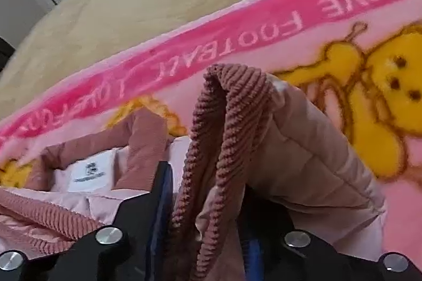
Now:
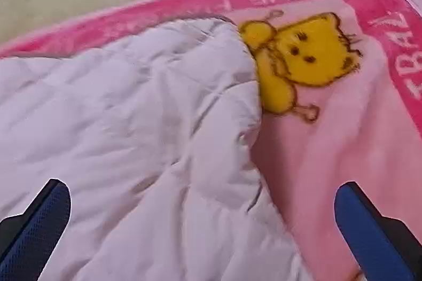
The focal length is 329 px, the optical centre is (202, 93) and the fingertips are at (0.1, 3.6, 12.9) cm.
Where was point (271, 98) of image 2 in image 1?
[376, 157]
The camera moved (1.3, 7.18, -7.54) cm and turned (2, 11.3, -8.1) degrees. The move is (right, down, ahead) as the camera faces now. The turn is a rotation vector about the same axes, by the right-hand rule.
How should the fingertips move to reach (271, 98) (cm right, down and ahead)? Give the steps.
Match in image 1: (376, 157)
Lens distortion: too large to triangulate
Depth ≈ 33.3 cm
Right of the camera = (x - centre x) × depth / focal length = (271 - 202) × 33.3 / 329 = 7.0 cm
Down from the camera = (y - centre y) × depth / focal length = (98 - 93) × 33.3 / 329 = 0.5 cm
From the fingertips = (right, down, depth) - fingertips = (7.0, 0.5, 33.3) - (0.1, 3.6, 12.9) = (6.9, -3.1, 20.4) cm
Between the fingers? no
